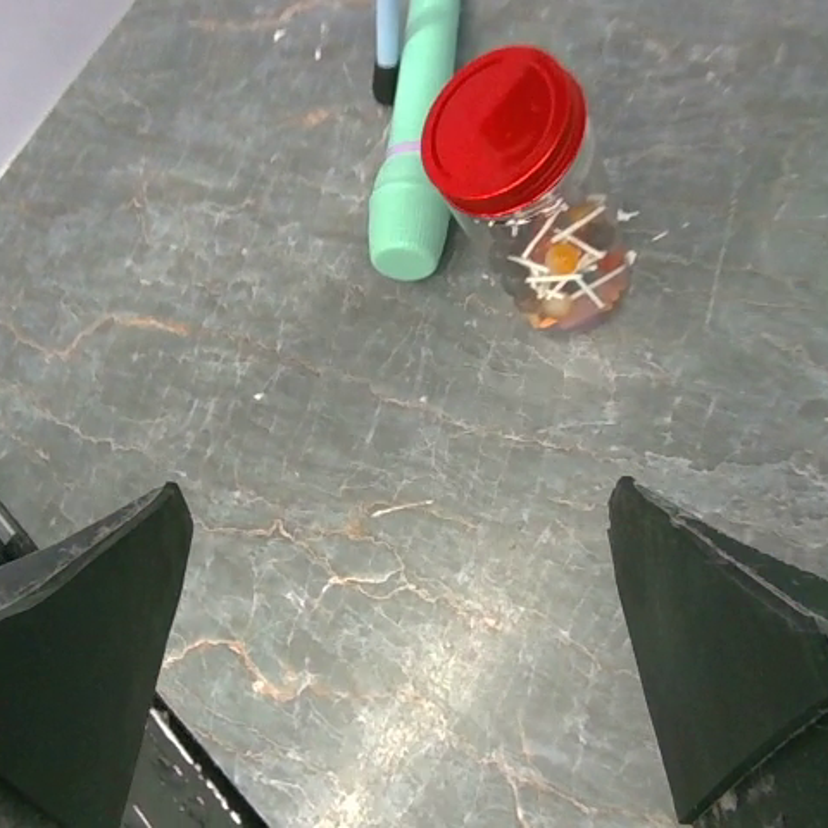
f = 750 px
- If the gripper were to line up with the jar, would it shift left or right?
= right
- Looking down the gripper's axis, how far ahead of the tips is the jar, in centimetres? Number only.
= 16.7
